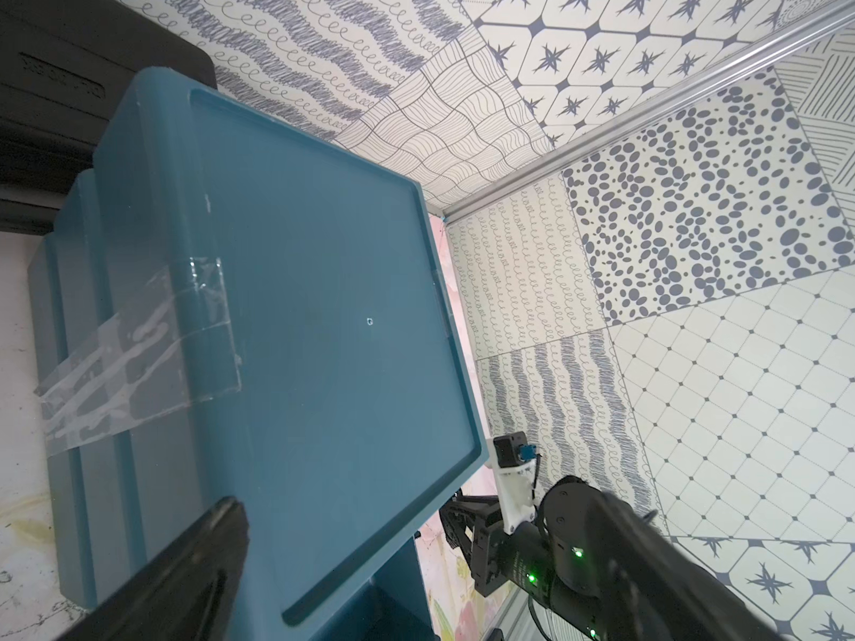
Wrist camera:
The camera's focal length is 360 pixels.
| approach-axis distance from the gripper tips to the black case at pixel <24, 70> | 21 cm |
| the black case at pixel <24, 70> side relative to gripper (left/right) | Left |
